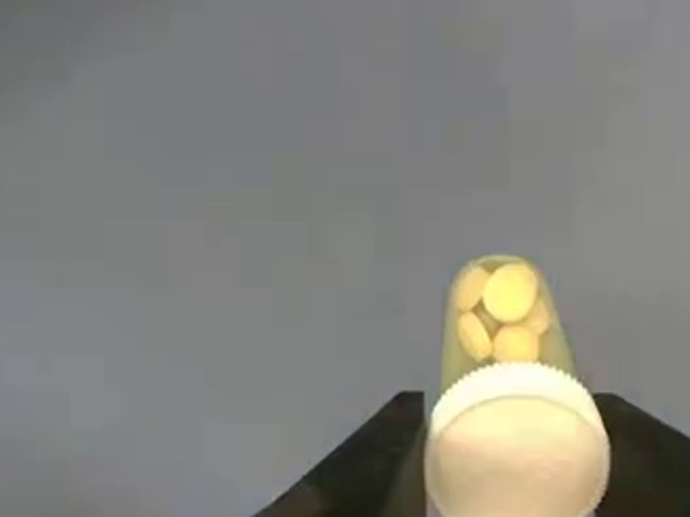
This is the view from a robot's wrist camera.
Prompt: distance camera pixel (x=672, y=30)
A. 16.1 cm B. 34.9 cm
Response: A

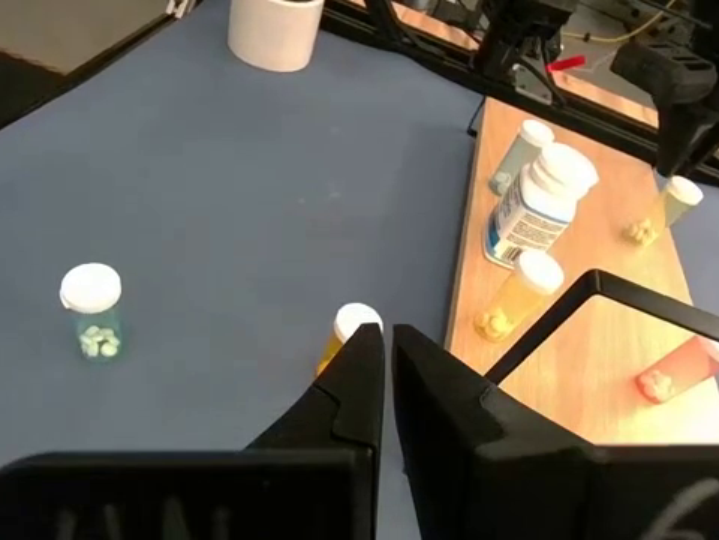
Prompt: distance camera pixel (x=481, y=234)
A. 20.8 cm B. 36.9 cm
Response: B

